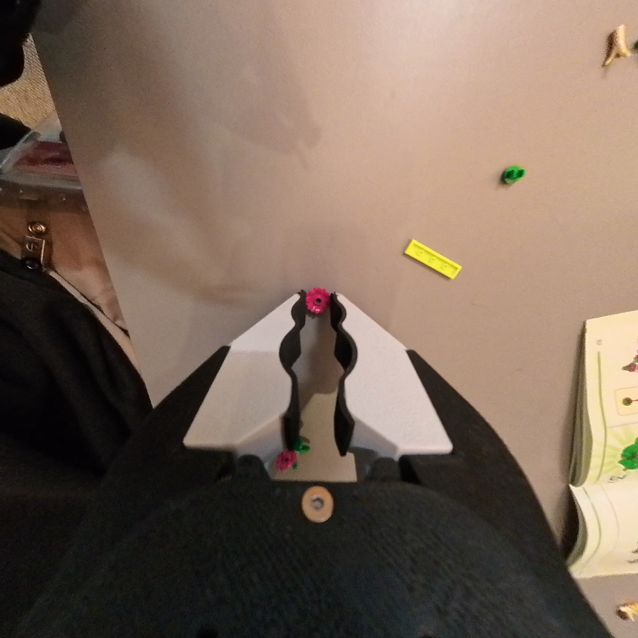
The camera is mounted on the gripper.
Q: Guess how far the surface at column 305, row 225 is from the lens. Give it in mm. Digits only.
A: 145
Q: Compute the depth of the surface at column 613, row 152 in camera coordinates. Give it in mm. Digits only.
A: 127
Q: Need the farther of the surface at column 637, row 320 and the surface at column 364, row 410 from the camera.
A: surface at column 637, row 320
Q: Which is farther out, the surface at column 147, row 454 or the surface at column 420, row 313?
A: surface at column 420, row 313
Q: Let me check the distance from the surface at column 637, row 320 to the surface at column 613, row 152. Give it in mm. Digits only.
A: 96
